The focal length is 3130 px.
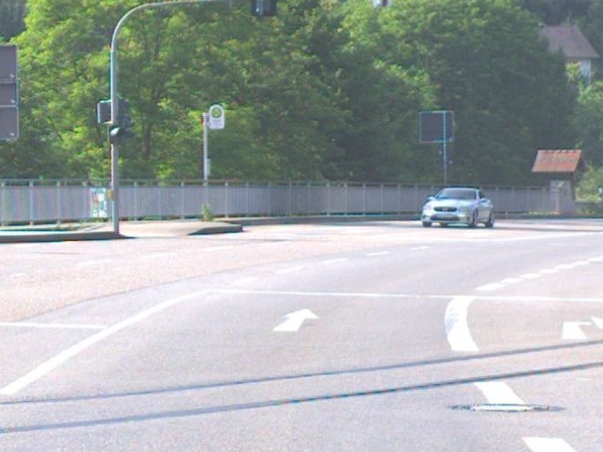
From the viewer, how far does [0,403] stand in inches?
883

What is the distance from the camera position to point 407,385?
25.5 m

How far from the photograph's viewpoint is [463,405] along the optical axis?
2319cm

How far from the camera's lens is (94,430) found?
66.2 ft

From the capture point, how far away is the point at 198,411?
2206cm

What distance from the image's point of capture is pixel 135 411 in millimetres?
22068

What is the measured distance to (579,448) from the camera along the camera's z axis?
19132 mm

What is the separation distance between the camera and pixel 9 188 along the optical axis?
78551 mm
